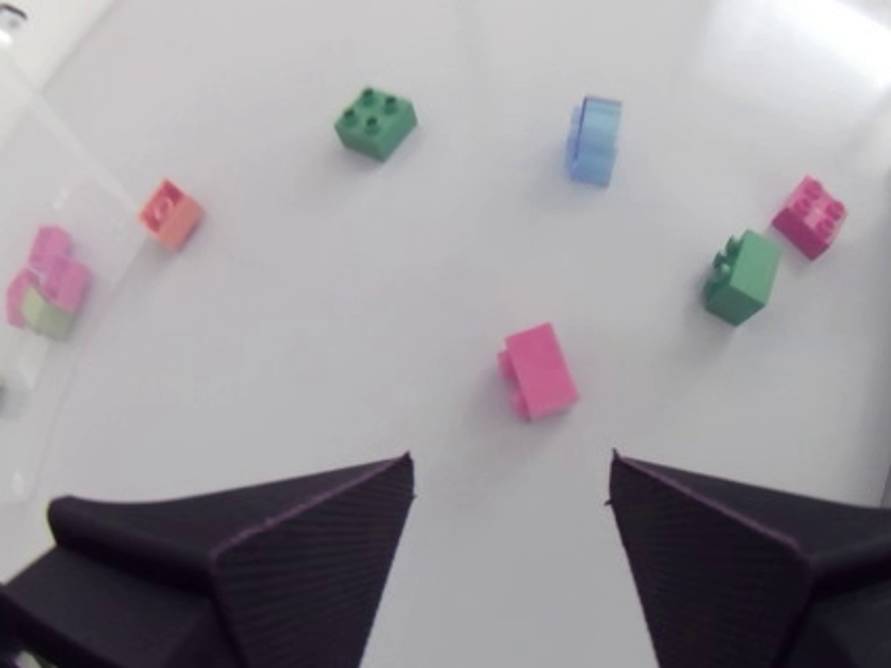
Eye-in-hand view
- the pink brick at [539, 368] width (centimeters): 2.3
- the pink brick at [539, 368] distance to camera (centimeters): 17.6
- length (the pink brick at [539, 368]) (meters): 0.034
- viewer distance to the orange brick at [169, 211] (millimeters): 214
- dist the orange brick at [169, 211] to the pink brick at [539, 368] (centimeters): 22.5
